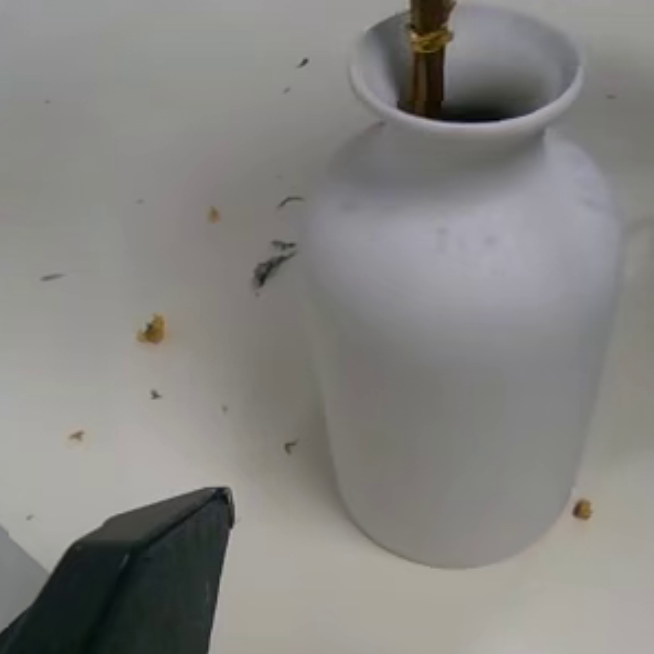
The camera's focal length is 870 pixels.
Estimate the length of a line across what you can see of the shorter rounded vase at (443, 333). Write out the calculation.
Actual size: about 14.1 cm
Endpoints: (392, 555), (517, 14)
Size in the image = sqrt((517 - 392)^2 + (555 - 14)^2) = 555 px
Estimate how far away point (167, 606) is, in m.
0.081
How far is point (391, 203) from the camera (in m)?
0.171
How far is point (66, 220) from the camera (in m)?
0.337
